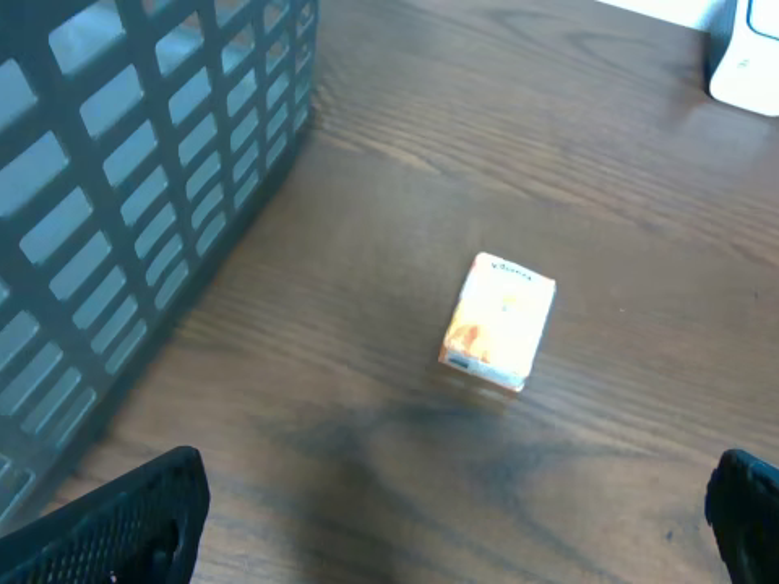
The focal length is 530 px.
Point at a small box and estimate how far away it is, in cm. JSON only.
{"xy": [499, 318], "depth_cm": 31.0}
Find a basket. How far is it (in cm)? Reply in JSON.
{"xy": [78, 211], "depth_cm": 17.1}
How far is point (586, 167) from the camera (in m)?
0.429
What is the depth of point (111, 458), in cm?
25.4
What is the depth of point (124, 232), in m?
0.201
